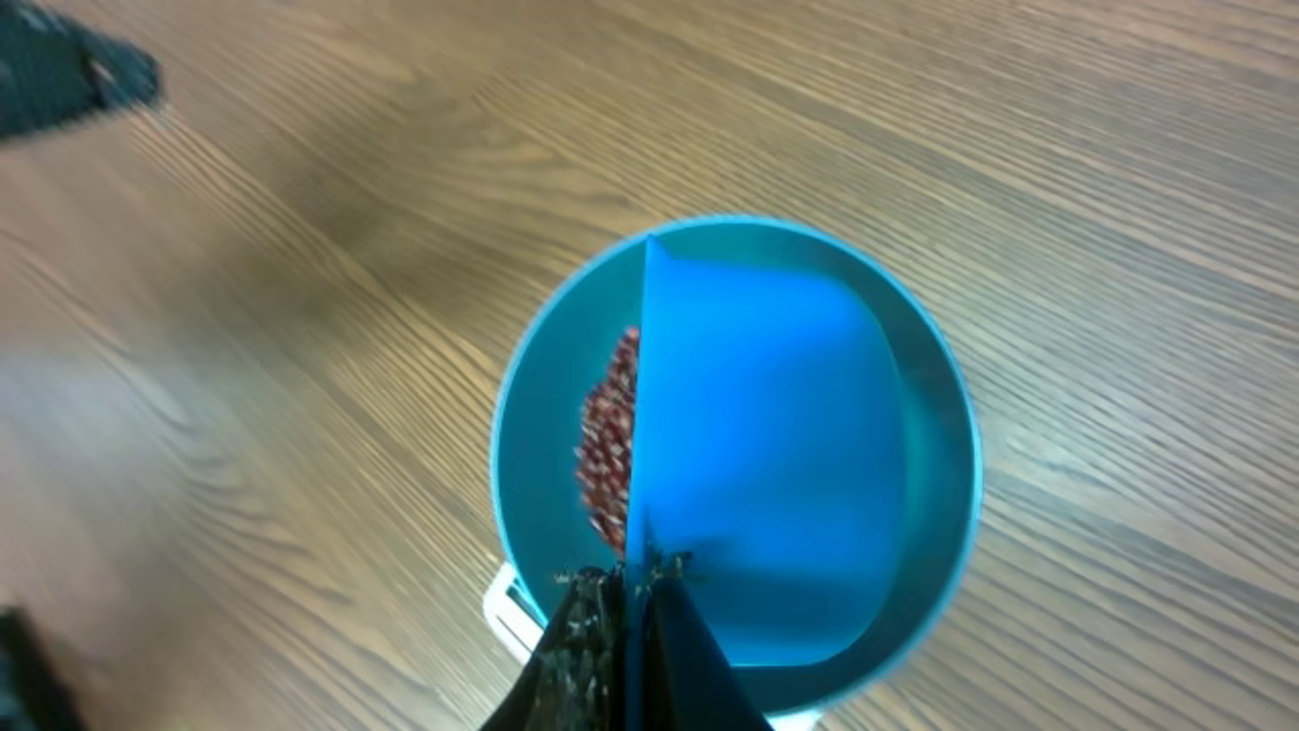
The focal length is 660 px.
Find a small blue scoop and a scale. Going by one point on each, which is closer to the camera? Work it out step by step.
Small blue scoop: at (768, 480), depth ≈ 10.2 cm
Scale: at (516, 628), depth ≈ 33.0 cm
Compare the depths: 10.2 < 33.0
Closer: small blue scoop
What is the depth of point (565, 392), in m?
0.27
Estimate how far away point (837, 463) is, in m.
0.10
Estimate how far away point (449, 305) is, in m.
0.39
